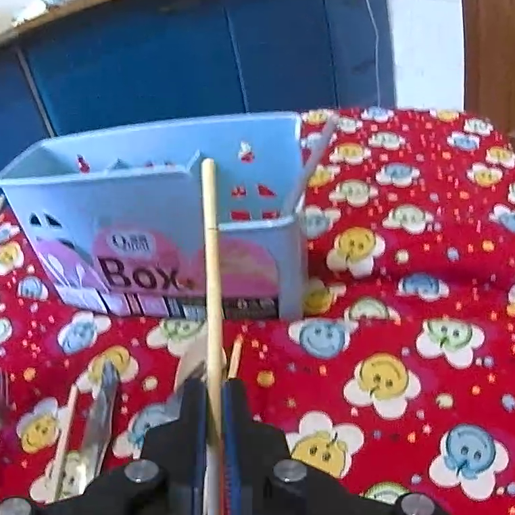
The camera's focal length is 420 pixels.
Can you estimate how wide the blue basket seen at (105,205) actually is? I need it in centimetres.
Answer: 12.5 cm
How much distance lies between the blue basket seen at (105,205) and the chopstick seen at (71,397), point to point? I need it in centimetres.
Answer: 11.5 cm
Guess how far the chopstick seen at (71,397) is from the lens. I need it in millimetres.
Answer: 233 mm
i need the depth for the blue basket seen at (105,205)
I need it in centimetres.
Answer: 22.0 cm
